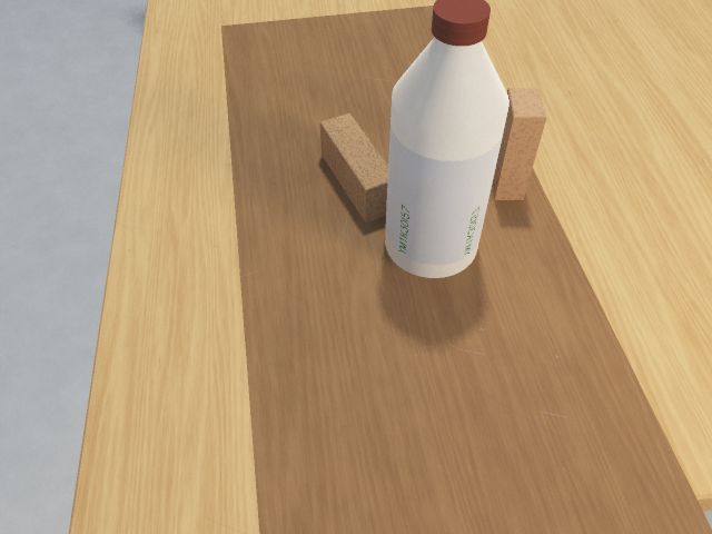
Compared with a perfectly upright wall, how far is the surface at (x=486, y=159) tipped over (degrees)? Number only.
0
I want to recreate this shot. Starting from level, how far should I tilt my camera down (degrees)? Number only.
51
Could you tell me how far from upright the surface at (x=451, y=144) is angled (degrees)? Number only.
0
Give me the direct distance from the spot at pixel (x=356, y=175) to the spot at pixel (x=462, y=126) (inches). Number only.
5
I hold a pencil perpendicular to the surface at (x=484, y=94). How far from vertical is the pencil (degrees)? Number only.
60
